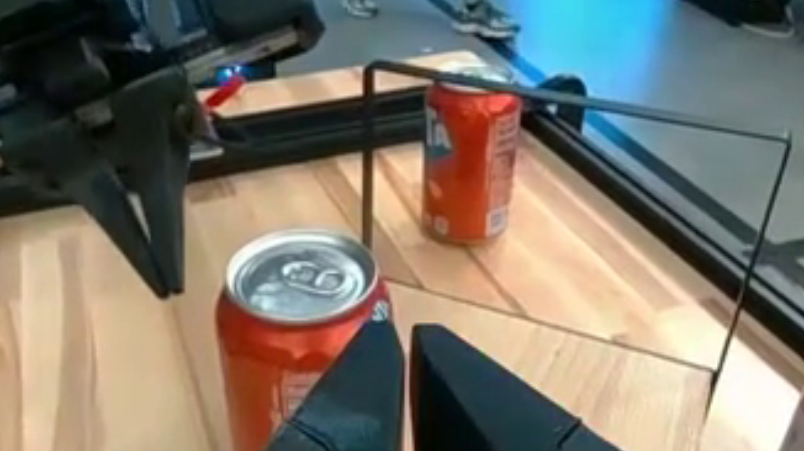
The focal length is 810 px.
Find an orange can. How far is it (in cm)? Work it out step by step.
Position in the image: (472, 114)
Edges: (426, 160), (514, 171)
Span in the image = √((514 − 426)² + (171 − 160)²) = 89 px
Real span ≈ 6.2 cm
Depth = focal length × real span / span in the image = 810 × 6.2 / 89 = 56.4 cm
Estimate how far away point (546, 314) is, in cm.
52.7
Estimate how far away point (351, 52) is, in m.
3.161
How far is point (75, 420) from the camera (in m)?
0.458
